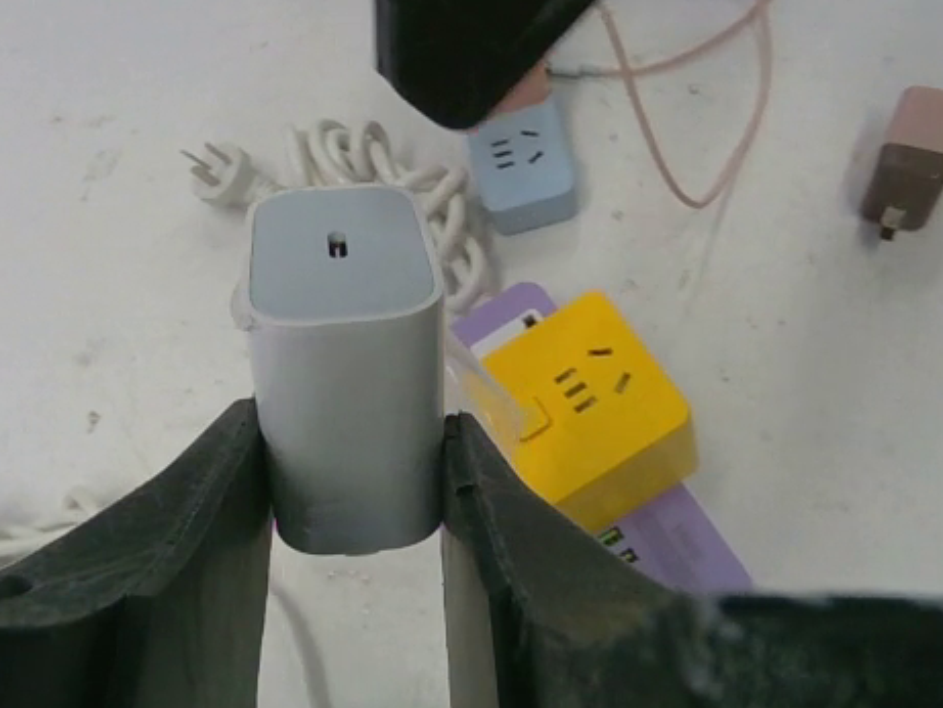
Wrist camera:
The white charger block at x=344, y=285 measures 1.0 inches across.
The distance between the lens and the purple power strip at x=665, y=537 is 12.9 inches.
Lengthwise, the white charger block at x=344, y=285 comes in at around 2.1 inches.
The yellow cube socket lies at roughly 11.4 inches from the camera.
